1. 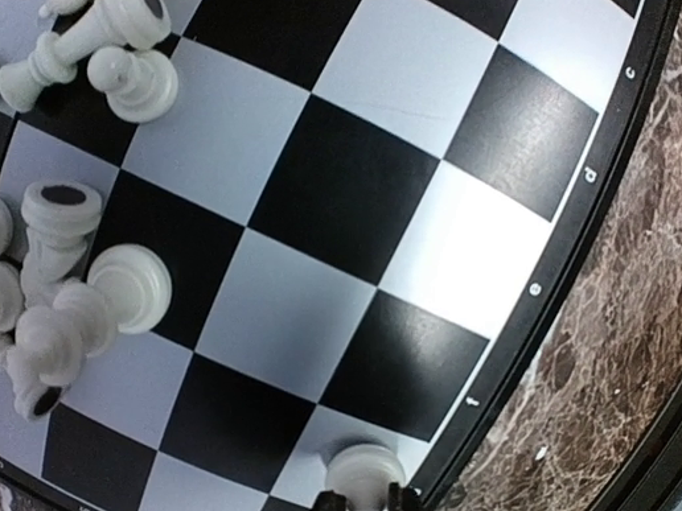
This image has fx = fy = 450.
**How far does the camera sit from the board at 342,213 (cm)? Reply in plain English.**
About 9.6 centimetres.

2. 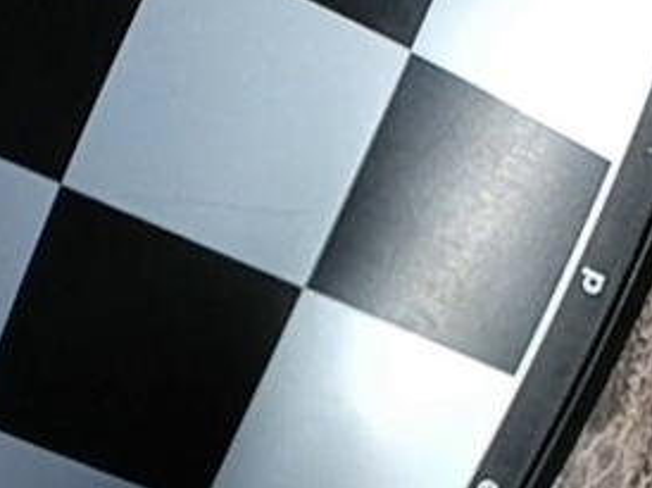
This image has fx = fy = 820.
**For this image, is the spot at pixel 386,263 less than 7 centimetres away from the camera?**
nope

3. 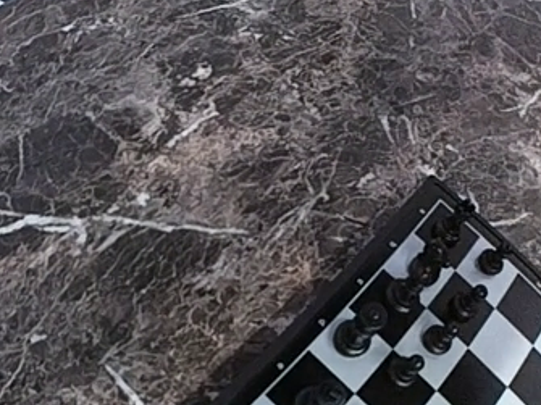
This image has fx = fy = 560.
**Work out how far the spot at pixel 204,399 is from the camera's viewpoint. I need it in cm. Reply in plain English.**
Depth: 26.0 centimetres.

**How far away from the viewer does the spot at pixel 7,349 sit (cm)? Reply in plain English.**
That's 25.6 centimetres.

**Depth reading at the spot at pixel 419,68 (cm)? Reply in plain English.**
40.9 centimetres or so.

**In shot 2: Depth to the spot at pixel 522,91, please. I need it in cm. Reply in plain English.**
I'd say 10.1 centimetres.

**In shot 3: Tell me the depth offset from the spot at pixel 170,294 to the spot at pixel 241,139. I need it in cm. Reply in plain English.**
By about 6.0 centimetres.

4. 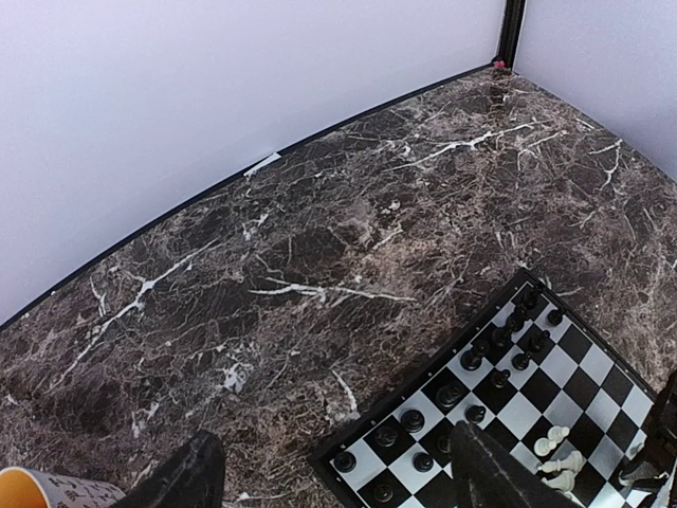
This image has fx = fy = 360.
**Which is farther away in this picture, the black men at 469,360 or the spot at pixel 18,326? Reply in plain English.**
I think the spot at pixel 18,326.

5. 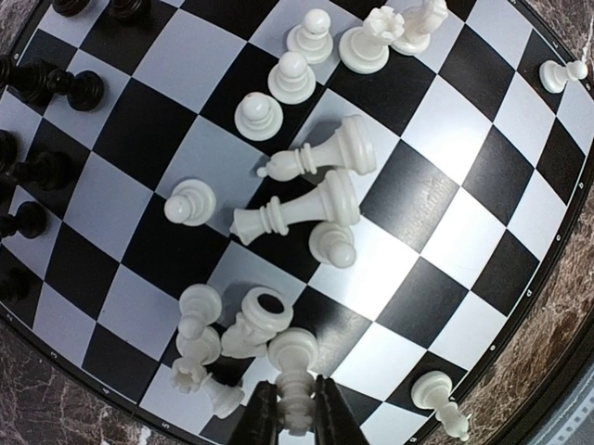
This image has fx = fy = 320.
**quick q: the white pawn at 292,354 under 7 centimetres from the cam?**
nope

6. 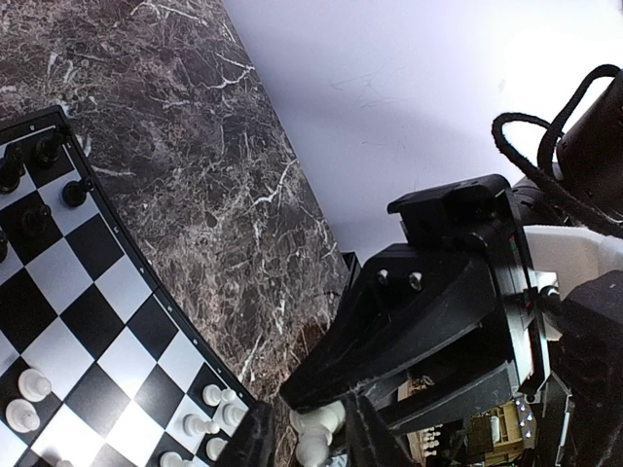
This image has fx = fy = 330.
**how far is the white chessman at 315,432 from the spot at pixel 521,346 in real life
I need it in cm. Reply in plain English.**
About 8.2 centimetres, straight-line.

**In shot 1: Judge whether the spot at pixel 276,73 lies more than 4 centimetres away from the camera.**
yep

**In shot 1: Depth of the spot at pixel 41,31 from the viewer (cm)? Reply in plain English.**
It's roughly 8.2 centimetres from the lens.

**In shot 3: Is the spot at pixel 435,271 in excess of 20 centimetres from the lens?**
yep

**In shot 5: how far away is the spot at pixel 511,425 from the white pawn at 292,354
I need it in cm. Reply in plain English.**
approx 19.6 centimetres

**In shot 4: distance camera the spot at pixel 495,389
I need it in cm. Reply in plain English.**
Close to 27.6 centimetres.

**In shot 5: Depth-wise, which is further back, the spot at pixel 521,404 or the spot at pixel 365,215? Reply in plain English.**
I think the spot at pixel 521,404.

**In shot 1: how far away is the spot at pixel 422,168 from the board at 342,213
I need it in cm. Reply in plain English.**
Just about 2.0 centimetres.

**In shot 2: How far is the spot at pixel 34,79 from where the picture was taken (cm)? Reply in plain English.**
Around 8.8 centimetres.

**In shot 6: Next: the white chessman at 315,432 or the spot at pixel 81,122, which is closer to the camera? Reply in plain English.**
The white chessman at 315,432 is closest.

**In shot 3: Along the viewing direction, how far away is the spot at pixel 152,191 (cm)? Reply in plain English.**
Approximately 31.8 centimetres.

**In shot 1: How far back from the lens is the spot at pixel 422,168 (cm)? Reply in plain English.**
About 9.6 centimetres from the camera.

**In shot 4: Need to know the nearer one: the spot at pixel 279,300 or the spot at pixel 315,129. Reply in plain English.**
The nearer one is the spot at pixel 279,300.

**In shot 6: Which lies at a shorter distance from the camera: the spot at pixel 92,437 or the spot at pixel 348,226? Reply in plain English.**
The spot at pixel 92,437 is nearer.

